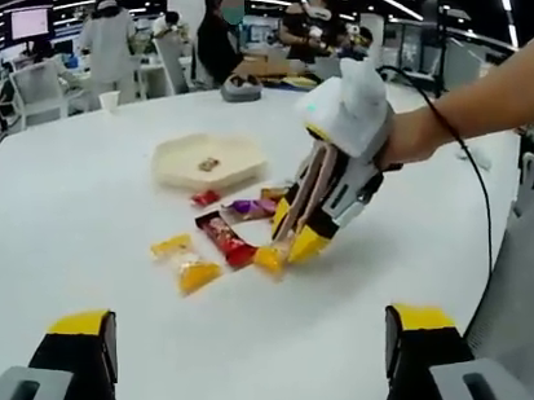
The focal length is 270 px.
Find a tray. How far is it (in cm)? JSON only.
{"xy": [176, 159], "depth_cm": 52.1}
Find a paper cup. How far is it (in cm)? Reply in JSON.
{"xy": [110, 99], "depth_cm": 83.2}
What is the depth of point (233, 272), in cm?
29.3
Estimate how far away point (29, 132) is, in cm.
76.3
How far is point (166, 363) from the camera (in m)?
0.194
